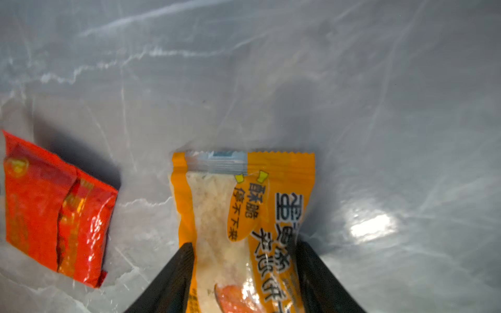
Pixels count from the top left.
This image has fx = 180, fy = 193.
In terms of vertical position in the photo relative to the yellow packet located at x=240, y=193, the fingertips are further down.
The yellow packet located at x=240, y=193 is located 32 mm from the end effector's fingertips.
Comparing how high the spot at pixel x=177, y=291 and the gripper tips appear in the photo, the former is lower.
